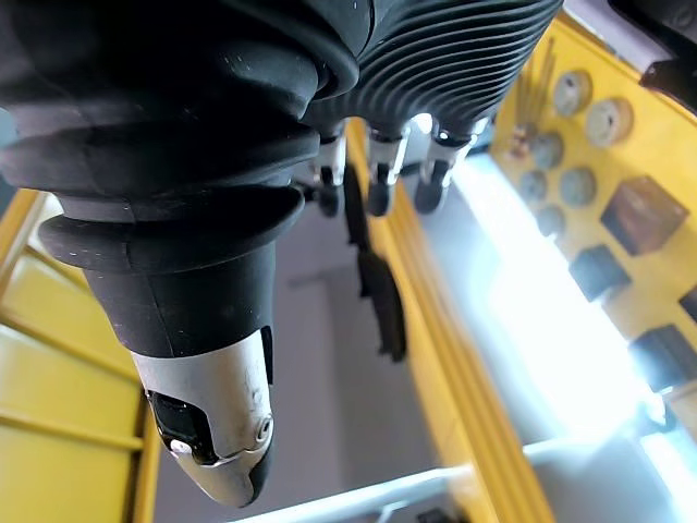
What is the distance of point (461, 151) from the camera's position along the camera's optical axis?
5.94 inches

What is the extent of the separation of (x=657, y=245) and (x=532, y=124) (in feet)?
1.427

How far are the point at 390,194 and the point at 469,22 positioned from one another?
101mm

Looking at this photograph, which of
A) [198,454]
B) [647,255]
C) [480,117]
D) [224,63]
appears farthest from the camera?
[647,255]

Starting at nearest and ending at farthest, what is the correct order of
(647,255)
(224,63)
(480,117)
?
(224,63), (480,117), (647,255)

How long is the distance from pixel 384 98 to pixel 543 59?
35.65 inches

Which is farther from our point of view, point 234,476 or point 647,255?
point 647,255

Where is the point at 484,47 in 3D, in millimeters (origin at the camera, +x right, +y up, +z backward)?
(39, 61, -88)

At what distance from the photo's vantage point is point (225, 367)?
0.212 feet

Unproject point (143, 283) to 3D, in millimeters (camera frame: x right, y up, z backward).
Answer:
(-32, -1, -55)

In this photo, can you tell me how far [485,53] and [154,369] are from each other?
0.113 meters

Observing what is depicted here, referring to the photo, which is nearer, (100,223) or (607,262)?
(100,223)

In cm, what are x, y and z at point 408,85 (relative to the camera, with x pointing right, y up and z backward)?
(2.2, 5.8, -10.0)

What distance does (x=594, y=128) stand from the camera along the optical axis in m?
0.641

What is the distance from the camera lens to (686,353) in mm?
578

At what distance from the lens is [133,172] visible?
0.148 ft

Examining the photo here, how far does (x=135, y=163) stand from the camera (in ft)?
0.146

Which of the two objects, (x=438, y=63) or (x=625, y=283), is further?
(x=625, y=283)

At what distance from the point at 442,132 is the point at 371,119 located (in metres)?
0.035

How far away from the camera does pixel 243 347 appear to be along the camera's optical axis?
0.065 m

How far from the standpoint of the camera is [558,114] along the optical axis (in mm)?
751

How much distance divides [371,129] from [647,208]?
2.196 ft

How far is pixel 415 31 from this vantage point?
79 mm
